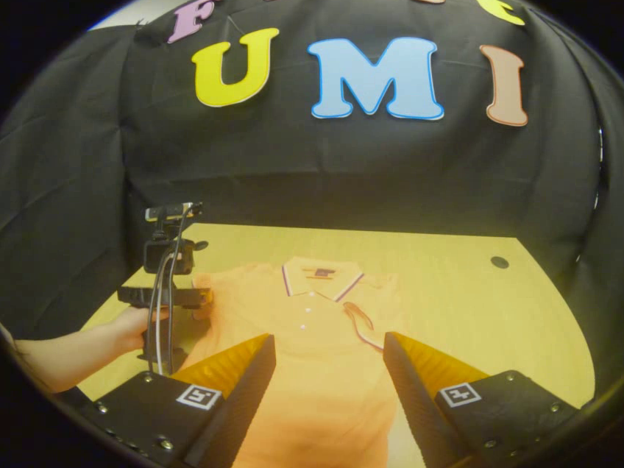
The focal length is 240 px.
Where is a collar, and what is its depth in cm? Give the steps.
Location: (300, 267)
Edges: (283, 275), (355, 283)
Apparent span = sqrt((355 - 283)^2 + (283 - 275)^2) = 72 px
True span: about 15.0 cm
Depth = focal length * true span / apparent span = 240 * 15.0 / 72 = 50.0 cm
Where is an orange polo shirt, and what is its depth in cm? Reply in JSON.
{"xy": [336, 381], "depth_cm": 27.6}
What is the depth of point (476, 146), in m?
0.501
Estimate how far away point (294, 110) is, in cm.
55.2
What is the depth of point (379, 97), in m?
0.500
